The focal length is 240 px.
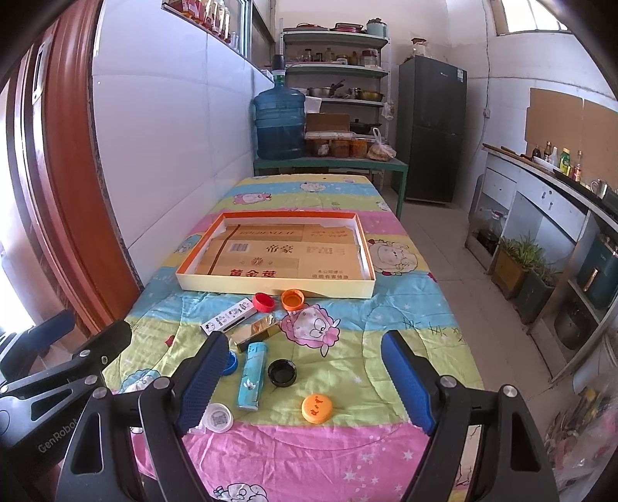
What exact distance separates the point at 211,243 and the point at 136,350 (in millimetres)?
260

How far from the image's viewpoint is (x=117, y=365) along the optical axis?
0.729 ft

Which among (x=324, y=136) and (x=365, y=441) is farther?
(x=324, y=136)

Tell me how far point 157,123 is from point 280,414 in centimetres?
52.6

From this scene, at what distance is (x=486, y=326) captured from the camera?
0.880 meters

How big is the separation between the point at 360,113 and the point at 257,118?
151.8cm

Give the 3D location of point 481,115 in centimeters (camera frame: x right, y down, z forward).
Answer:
(167.0, -147.6, 142.6)

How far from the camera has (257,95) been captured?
1032 mm

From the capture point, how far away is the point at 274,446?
0.572ft

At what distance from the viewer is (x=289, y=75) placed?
71.31 inches

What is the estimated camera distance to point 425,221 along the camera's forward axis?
178.6 cm

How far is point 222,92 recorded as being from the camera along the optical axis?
23.86 inches

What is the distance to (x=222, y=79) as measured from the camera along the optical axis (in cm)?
57.6

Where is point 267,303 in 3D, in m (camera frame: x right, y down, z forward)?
(-0.053, 0.044, 0.311)

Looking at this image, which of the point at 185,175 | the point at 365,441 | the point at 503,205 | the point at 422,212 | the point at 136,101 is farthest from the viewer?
the point at 422,212

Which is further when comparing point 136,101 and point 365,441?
point 136,101

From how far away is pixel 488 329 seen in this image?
2.842 ft

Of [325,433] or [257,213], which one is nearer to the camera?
[325,433]

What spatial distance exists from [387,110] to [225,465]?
2.426 m

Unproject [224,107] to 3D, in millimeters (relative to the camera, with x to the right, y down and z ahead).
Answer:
(-285, -566, 650)

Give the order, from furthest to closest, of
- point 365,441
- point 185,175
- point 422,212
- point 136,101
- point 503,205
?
point 422,212 → point 503,205 → point 185,175 → point 136,101 → point 365,441

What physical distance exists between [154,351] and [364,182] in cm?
82.0

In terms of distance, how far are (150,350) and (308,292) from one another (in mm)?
235
